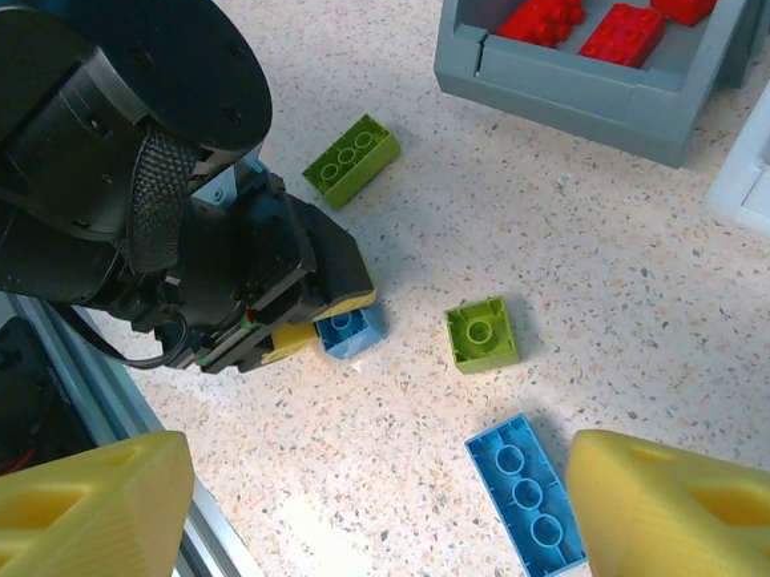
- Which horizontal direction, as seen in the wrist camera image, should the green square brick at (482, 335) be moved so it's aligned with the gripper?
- left
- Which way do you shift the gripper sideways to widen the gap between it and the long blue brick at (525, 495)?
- left
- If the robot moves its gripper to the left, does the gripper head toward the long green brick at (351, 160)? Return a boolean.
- true
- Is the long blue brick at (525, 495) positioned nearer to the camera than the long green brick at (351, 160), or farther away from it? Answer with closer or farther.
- closer
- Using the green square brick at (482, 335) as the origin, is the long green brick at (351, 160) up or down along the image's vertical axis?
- up
